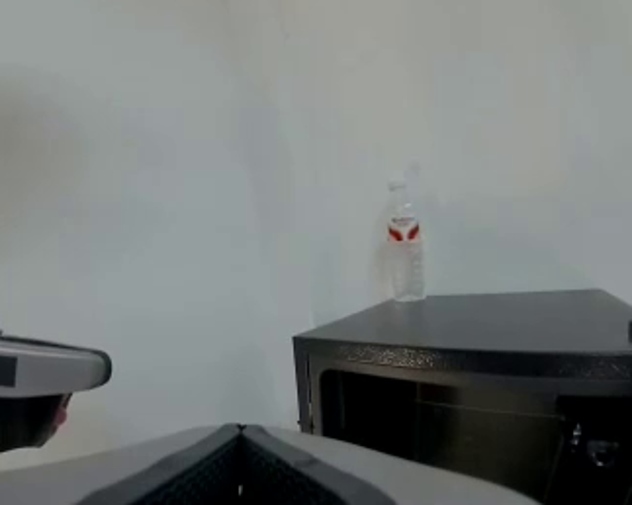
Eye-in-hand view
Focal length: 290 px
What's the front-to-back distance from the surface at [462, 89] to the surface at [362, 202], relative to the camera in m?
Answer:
~0.134 meters
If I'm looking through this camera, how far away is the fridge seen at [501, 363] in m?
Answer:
~0.220 meters
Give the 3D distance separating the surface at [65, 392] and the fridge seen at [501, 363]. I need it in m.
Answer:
~0.317 meters
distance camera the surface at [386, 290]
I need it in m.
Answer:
~0.649 meters
